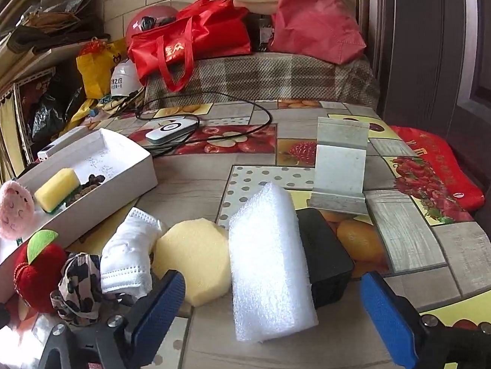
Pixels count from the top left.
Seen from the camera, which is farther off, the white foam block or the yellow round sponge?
yellow round sponge

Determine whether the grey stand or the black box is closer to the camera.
black box

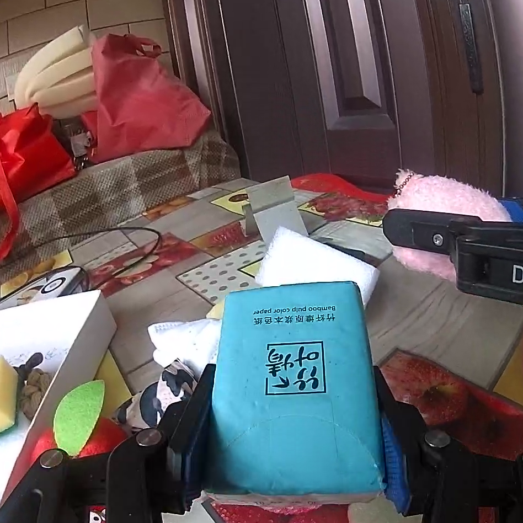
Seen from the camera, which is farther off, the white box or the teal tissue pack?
white box

